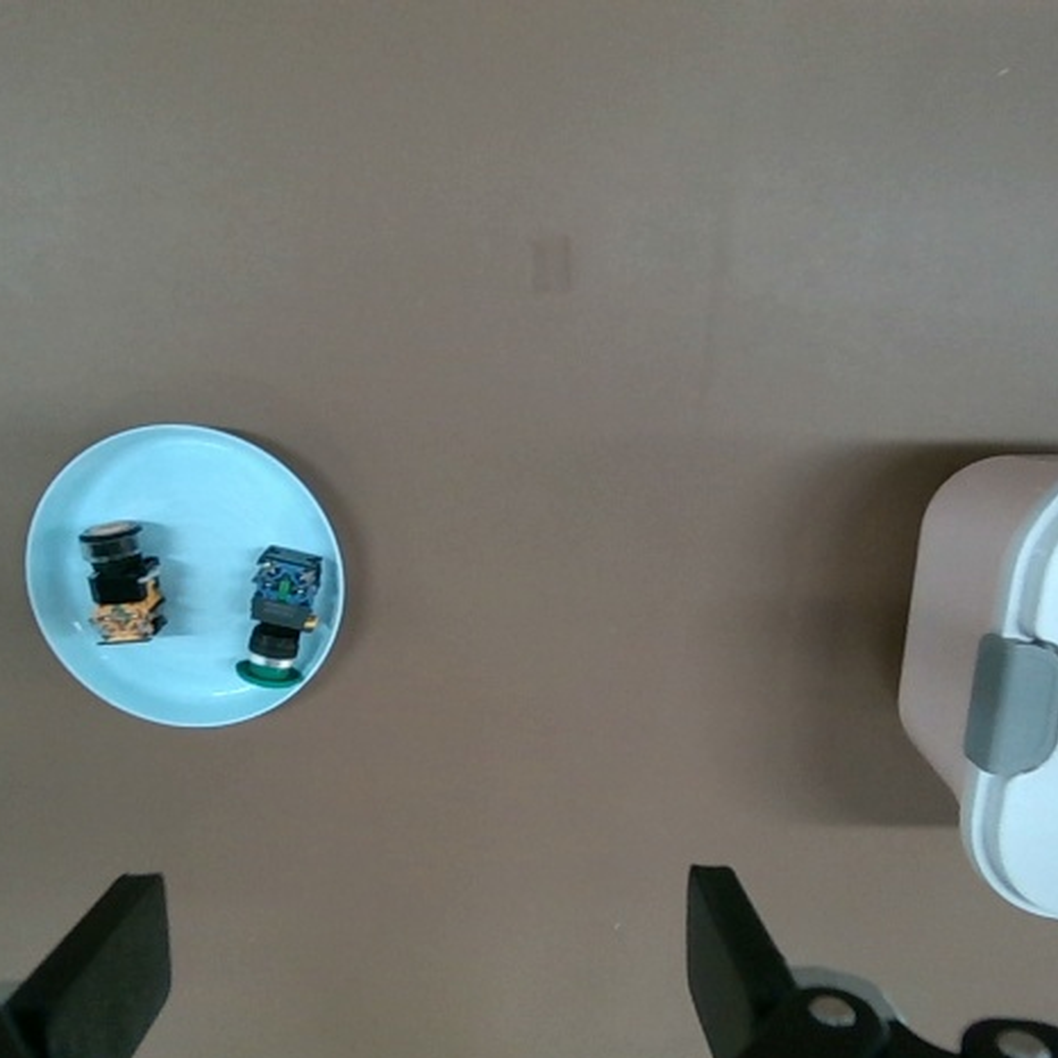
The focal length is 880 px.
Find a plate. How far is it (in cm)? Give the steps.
Location: (212, 498)
Edges: (81, 680), (290, 471)
Apparent size = √((290 - 81)² + (680 - 471)²) = 296 px
Physical size ≈ 18.1 cm
Depth = focal length × physical size / apparent size = 880 × 18.1 / 296 = 53.8 cm
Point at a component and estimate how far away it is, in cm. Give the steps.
Location: (126, 589)
Edges: (115, 524), (131, 641)
Apparent size = √((131 - 115)² + (641 - 524)²) = 118 px
Physical size ≈ 6.8 cm
Depth = focal length × physical size / apparent size = 880 × 6.8 / 118 = 50.7 cm
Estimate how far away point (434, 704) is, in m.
0.552
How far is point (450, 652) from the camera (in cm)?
54.4
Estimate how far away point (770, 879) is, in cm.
58.7
